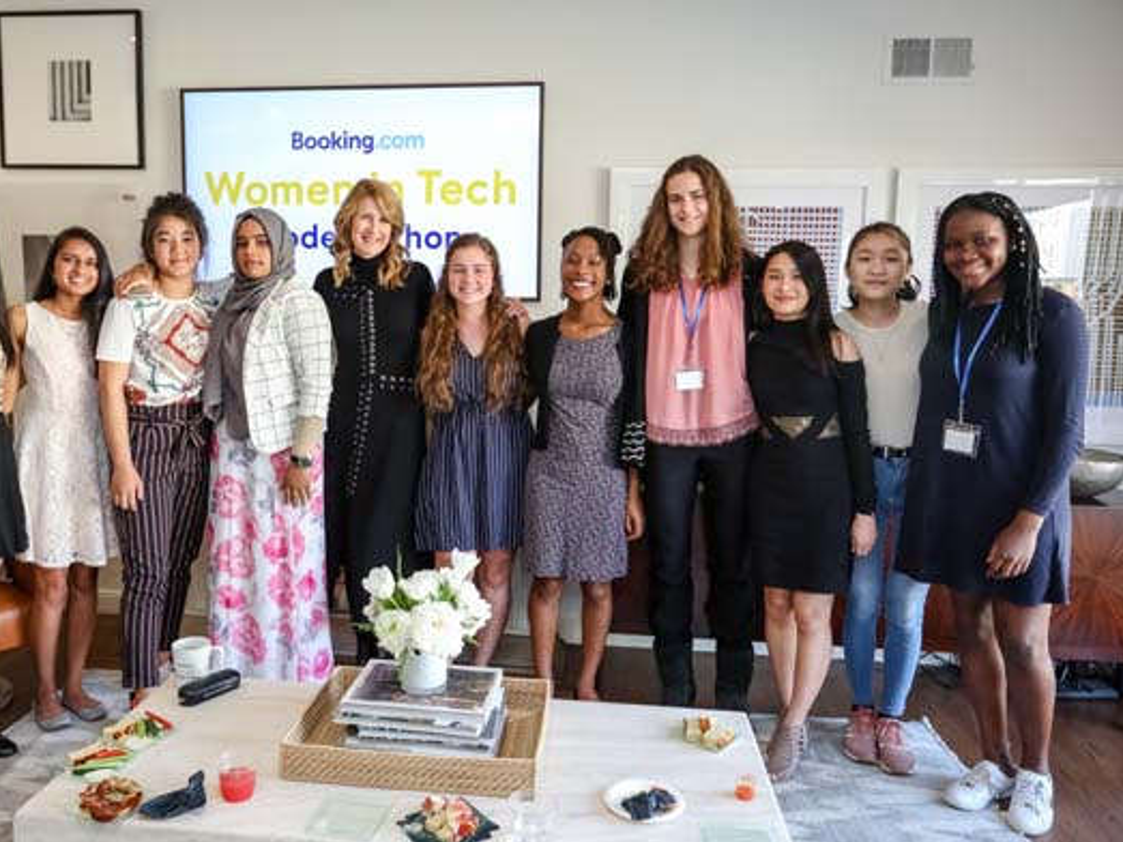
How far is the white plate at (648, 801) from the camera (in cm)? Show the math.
Opposite edges: (602, 801), (684, 801)
Real size ≈ 14.7 cm
Apparent size = 684 − 602 = 82 px
Focal length ≈ 940 px
Distance = focal length × real size ÷ apparent size = 940 × 14.7 ÷ 82 = 168.5 cm
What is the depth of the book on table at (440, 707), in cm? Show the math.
Opposite edges: (347, 690), (503, 695)
Real size ≈ 30.1 cm
Apparent size = √((503 − 347)² + (695 − 690)²) = 156 px
Distance = focal length × real size ÷ apparent size = 940 × 30.1 ÷ 156 = 181.4 cm
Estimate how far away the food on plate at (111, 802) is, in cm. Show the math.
Opposite edges: (78, 798), (143, 798)
Real size ≈ 10.9 cm
Apparent size = 143 − 78 = 65 px
Distance = focal length × real size ÷ apparent size = 940 × 10.9 ÷ 65 = 157.6 cm
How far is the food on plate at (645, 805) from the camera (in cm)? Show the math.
Opposite edges: (624, 811), (674, 794)
Real size ≈ 9.1 cm
Apparent size = √((674 − 624)² + (811 − 794)²) = 53 px
Distance = focal length × real size ÷ apparent size = 940 × 9.1 ÷ 53 = 161.4 cm
